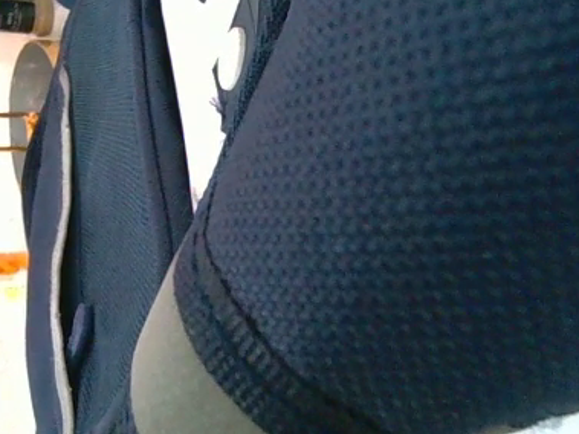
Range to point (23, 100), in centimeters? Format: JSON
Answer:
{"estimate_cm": 51.9}
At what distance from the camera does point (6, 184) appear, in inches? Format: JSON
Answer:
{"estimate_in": 25.7}
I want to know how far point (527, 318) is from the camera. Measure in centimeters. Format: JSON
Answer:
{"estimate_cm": 4.6}
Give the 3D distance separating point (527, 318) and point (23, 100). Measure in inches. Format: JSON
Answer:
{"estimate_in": 21.6}
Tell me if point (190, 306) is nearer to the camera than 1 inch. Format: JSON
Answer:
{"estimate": false}
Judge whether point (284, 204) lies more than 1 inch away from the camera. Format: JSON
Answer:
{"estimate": true}
